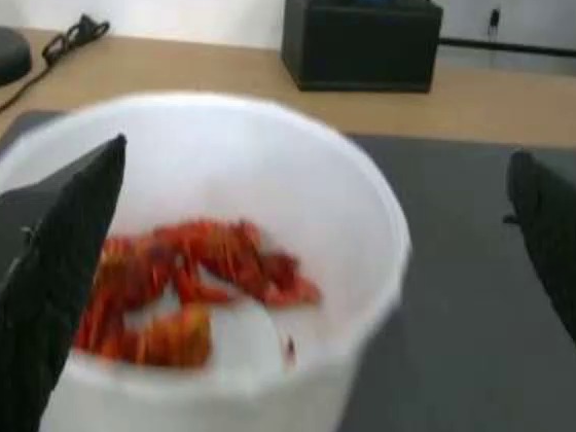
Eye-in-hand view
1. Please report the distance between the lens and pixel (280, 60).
It's roughly 775 mm from the lens.
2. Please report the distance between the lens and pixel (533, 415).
It's roughly 333 mm from the lens.
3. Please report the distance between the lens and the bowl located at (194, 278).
It's roughly 354 mm from the lens.
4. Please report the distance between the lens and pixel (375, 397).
It's roughly 328 mm from the lens.
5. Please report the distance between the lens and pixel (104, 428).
It's roughly 222 mm from the lens.
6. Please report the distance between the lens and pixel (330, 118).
It's roughly 629 mm from the lens.
